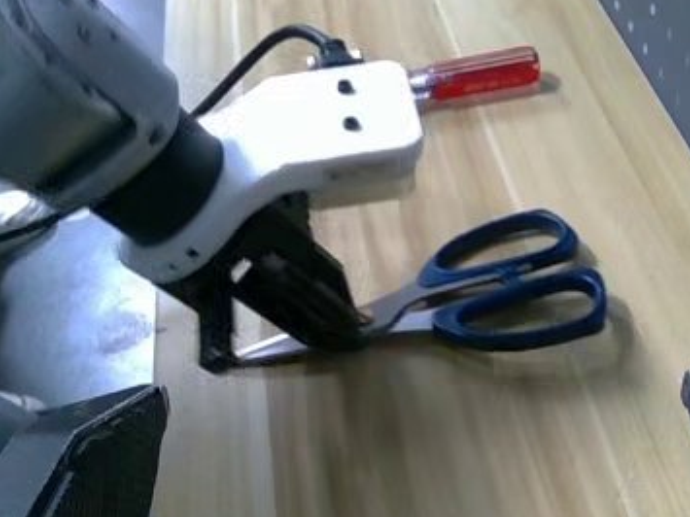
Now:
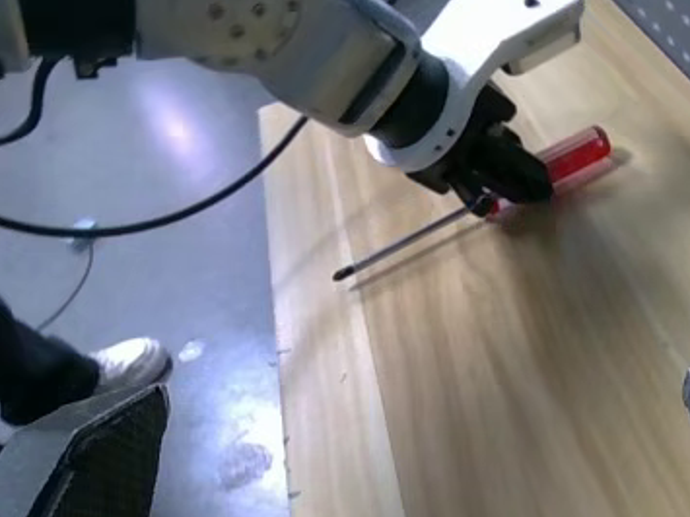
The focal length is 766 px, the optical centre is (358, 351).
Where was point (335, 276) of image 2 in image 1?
hidden
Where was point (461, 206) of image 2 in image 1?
hidden
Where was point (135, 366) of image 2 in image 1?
[16, 218]
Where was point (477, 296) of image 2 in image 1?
hidden
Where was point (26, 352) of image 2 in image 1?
out of view
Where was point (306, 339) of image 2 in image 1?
hidden
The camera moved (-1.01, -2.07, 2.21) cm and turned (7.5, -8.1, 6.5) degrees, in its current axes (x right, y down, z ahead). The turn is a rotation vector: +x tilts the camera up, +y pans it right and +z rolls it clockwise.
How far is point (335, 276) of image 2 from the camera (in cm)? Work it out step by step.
Match in image 1: hidden, so can't triangulate
Depth by eye ≈ 46.0 cm
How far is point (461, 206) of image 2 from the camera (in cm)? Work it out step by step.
Match in image 1: hidden, so can't triangulate
Depth by eye ≈ 47.0 cm
